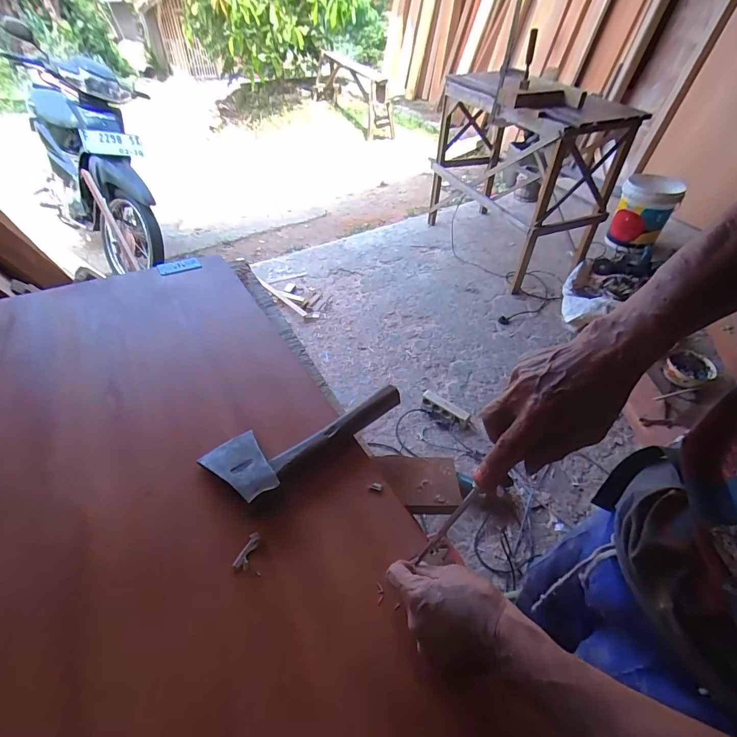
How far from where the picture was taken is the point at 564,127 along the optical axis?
1.647 meters

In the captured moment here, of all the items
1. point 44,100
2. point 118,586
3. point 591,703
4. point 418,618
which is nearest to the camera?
point 591,703

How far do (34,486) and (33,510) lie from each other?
0.114 feet

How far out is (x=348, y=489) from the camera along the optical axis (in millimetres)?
543

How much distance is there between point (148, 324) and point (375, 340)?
120.0 centimetres

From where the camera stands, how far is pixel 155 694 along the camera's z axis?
0.384 meters

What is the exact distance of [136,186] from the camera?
1.968 m

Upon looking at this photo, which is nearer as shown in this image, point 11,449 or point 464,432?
point 11,449

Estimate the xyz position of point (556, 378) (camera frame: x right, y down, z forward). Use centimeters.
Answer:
(15.5, 0.9, 33.1)

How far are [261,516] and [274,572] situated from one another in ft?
0.224

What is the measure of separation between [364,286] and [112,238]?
4.300 ft

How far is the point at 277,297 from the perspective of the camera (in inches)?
78.90

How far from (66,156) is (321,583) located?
107.69 inches

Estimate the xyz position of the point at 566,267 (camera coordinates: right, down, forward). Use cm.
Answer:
(118.3, -60.1, 239.0)

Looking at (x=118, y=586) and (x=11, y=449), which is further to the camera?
(x=11, y=449)

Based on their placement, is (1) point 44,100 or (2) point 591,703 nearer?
(2) point 591,703

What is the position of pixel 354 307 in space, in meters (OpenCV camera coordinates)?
(-0.069, -0.310, 2.038)

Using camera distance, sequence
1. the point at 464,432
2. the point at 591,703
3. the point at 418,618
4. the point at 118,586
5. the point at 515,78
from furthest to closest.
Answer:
the point at 515,78, the point at 464,432, the point at 118,586, the point at 418,618, the point at 591,703

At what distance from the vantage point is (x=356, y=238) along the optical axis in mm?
2478

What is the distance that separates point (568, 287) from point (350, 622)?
214.3cm

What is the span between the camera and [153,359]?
696 mm

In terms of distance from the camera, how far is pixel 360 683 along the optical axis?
413 mm

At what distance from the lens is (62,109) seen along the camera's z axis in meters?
2.039
